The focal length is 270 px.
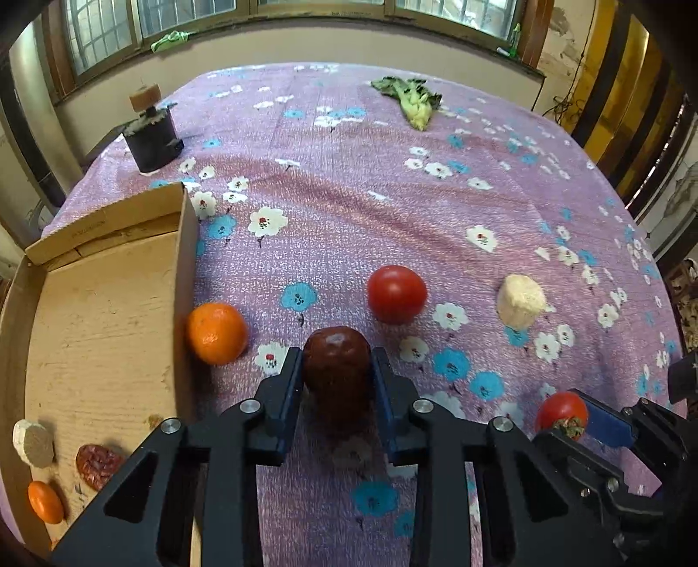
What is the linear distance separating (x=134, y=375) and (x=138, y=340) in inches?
0.87

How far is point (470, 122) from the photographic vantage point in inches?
12.20

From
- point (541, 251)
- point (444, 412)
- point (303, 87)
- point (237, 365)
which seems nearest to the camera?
point (444, 412)

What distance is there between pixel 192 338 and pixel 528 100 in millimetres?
1564

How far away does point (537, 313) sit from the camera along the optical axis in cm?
13.1

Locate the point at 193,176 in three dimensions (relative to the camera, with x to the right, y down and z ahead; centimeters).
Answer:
(-13.4, -10.3, 21.2)

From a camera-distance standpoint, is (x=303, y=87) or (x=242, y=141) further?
(x=303, y=87)

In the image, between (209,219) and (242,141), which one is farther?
(242,141)

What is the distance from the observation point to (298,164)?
0.205m

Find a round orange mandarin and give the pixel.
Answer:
(217,333)

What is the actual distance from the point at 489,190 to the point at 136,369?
1.026ft

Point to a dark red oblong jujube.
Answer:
[337, 362]

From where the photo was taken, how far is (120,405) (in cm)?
10.8

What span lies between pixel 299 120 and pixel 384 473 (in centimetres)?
33.1

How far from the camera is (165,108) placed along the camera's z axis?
199 millimetres

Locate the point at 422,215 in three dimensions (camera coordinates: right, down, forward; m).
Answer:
(0.064, -0.052, 0.185)

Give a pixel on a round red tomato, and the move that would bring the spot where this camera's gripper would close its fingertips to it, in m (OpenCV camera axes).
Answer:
(396,295), offset (0.030, -0.030, 0.000)

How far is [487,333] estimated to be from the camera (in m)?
0.145

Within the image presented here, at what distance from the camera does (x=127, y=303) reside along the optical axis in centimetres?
14.1

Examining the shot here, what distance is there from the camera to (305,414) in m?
0.121
